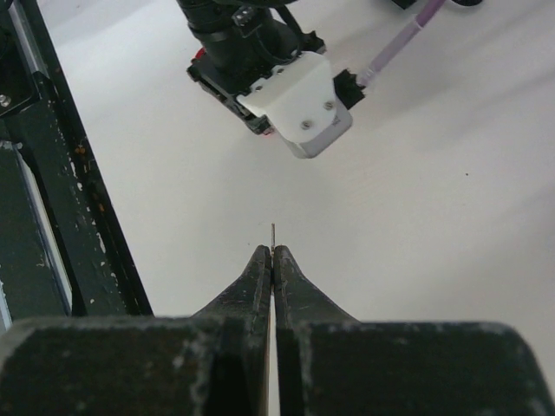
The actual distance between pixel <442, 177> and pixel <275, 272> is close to 29.9 cm.
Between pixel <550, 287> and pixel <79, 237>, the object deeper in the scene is pixel <79, 237>.
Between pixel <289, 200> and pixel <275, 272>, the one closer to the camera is pixel <275, 272>.
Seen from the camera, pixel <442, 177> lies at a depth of 36.1 cm.
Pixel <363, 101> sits 39.2 cm from the camera.
